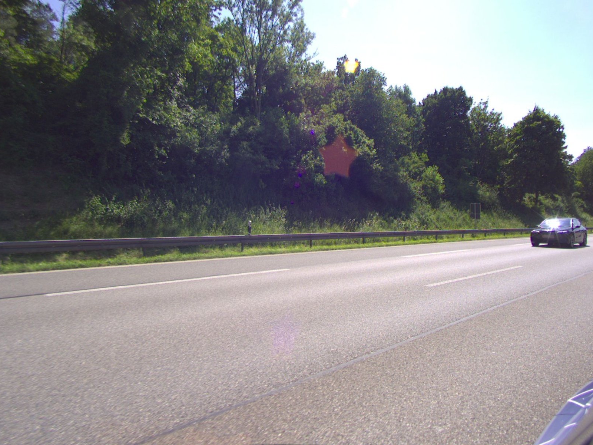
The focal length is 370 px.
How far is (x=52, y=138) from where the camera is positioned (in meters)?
16.3

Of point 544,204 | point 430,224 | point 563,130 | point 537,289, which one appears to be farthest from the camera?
point 544,204

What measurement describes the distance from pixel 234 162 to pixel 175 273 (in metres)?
14.2

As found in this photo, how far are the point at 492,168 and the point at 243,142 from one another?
44.5 metres

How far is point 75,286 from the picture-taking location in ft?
25.0

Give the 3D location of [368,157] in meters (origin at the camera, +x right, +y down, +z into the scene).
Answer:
(5.47, -4.78, 28.24)

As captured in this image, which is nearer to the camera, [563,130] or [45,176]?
[45,176]

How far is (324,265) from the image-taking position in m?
11.6

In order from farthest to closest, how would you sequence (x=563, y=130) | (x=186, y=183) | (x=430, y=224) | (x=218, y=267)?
(x=563, y=130), (x=430, y=224), (x=186, y=183), (x=218, y=267)

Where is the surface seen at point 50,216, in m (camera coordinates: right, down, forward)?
(-9.74, -0.25, 14.27)

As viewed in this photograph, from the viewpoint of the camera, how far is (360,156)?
91.5 ft

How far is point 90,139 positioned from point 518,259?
18.8 meters

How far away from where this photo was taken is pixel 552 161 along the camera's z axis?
49.4 metres

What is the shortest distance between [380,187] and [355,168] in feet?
9.28

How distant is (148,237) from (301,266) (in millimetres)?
7492

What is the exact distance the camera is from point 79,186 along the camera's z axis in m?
16.3

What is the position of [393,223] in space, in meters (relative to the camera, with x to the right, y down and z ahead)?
(7.33, 0.03, 28.28)

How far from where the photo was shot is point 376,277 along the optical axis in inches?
370

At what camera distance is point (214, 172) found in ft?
71.8

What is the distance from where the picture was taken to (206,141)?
21.2 metres

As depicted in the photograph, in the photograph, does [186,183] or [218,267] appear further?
[186,183]

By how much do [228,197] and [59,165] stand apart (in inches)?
334
